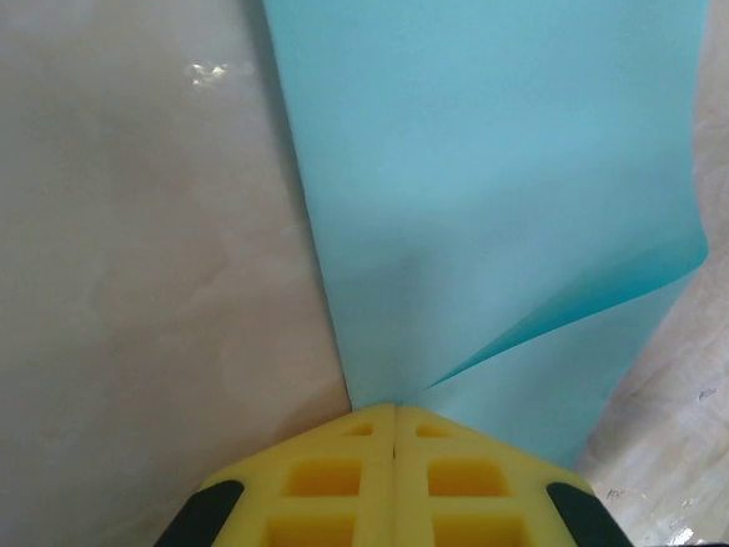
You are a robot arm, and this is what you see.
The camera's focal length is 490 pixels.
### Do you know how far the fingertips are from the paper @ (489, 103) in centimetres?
6.2

